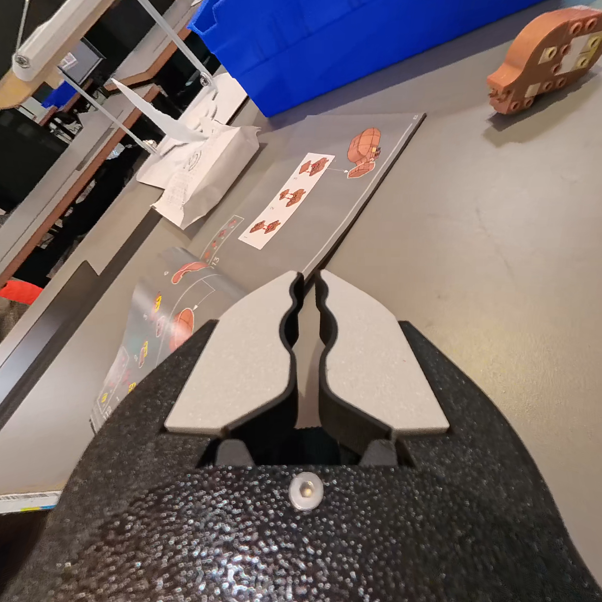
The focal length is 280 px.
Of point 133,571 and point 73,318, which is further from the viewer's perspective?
point 73,318

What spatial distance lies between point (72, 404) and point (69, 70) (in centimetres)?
227.8

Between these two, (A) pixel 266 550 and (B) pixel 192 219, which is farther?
(B) pixel 192 219

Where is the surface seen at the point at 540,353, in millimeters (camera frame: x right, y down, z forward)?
(101, 22, 116)

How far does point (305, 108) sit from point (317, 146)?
0.08 m

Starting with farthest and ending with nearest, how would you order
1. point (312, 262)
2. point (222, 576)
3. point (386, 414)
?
1. point (312, 262)
2. point (386, 414)
3. point (222, 576)

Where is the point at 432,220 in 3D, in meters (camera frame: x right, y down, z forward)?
(0.080, -0.049, 0.168)

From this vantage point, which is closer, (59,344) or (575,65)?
(575,65)

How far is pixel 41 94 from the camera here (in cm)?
364.6

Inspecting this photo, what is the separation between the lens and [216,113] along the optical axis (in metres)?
0.41

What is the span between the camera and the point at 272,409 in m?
0.07

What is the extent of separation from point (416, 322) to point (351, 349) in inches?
3.14

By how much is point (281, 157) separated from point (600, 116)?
0.23 metres

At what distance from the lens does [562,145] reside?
146 millimetres

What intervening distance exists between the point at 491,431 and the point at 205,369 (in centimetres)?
7.0

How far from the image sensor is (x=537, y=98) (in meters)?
0.17

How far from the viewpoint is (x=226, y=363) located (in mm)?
79

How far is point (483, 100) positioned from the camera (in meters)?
0.18

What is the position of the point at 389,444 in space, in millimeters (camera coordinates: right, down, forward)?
(19, 30, 59)

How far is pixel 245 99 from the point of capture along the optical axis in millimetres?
383

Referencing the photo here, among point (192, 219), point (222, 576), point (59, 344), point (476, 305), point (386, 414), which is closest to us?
point (222, 576)

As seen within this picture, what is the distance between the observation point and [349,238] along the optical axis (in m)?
0.20

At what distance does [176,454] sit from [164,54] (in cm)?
180.8
